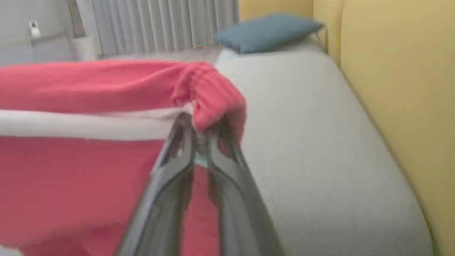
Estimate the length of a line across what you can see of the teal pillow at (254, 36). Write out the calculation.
Physical size ≈ 49.2 cm
Endpoints: (223, 45), (314, 20)
Size in the image = sqrt((314 - 223)^2 + (45 - 20)^2) = 94 px
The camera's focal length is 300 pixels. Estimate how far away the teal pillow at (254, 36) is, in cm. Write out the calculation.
Depth = focal length * physical size / size in the image = 300 * 49.2 / 94 = 157.0 cm
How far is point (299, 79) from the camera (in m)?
1.019
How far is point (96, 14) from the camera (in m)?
4.037
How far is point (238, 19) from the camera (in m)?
3.566
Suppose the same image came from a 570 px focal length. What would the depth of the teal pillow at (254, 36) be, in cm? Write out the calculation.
Depth = focal length * physical size / size in the image = 570 * 49.2 / 94 = 298.3 cm
